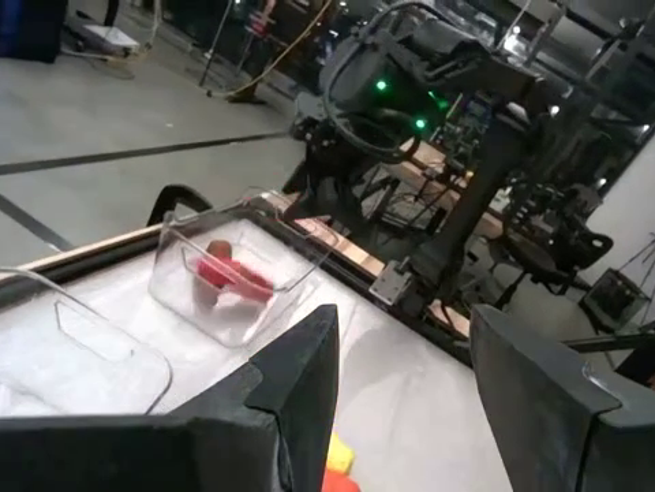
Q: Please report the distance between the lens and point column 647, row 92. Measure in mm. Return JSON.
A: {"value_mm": 4321}
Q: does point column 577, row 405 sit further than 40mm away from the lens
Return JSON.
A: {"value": true}
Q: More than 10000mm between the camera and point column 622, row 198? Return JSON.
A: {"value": false}
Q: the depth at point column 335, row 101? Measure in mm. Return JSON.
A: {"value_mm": 425}
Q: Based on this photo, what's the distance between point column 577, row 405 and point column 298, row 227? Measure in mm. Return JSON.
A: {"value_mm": 867}
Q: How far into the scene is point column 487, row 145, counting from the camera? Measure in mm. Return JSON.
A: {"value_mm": 659}
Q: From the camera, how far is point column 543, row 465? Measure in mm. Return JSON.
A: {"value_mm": 68}
